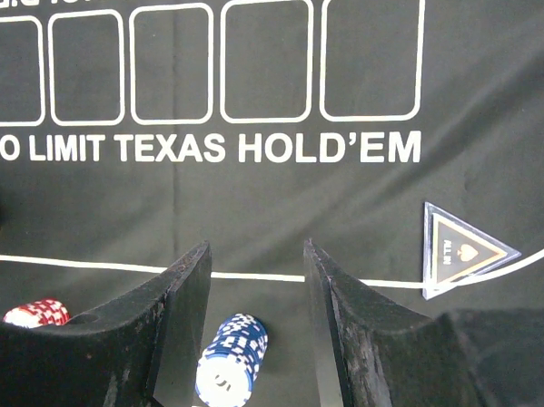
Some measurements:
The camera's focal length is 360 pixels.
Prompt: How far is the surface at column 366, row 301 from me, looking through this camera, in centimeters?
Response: 8.6 cm

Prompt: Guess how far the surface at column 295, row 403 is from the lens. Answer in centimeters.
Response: 29.7 cm

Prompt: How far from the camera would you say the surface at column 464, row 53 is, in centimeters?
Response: 25.0 cm

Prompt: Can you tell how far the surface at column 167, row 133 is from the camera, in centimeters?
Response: 29.7 cm

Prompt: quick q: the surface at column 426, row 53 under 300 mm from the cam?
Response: yes

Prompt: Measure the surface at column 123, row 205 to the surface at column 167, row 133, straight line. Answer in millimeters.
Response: 74 mm

